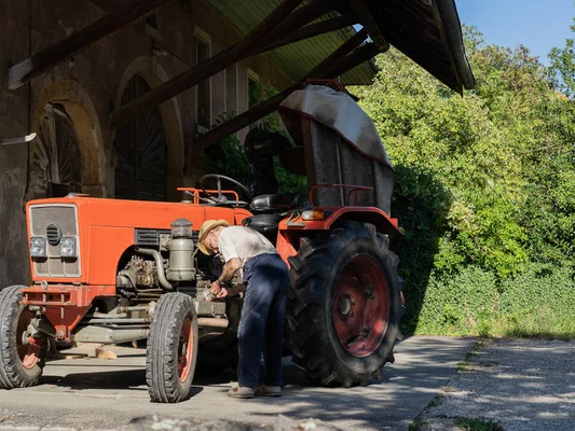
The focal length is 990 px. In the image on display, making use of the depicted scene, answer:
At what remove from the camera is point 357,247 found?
814 cm

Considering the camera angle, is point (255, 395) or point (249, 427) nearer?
point (249, 427)

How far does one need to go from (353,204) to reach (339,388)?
3.31 m

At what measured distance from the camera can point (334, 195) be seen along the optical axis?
10324mm

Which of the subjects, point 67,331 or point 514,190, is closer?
point 67,331

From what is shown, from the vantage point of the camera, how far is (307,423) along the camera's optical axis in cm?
315

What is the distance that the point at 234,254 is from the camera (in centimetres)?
715

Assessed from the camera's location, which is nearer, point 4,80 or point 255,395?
point 255,395

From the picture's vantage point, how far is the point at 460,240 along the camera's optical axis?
15230 millimetres

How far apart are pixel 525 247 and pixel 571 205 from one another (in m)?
0.95

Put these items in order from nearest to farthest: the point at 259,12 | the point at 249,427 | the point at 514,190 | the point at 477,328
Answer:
the point at 249,427
the point at 477,328
the point at 259,12
the point at 514,190

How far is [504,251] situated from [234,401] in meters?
9.19

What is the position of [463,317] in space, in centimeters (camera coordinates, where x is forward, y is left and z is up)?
(1514, -267, -155)

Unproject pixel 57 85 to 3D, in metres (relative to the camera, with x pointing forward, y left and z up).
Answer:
(11.47, 2.65, 1.50)

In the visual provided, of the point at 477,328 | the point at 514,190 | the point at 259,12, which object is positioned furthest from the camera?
the point at 514,190

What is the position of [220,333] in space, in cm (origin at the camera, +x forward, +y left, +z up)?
(754, 51, -90)

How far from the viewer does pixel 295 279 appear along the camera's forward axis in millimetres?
7661

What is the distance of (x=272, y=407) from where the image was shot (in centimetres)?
641

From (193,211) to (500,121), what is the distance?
29962 mm

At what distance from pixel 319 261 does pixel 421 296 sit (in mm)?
7764

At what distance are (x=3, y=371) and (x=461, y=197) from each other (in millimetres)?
9733

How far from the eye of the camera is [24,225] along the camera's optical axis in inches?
418

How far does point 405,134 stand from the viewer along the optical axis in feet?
73.5
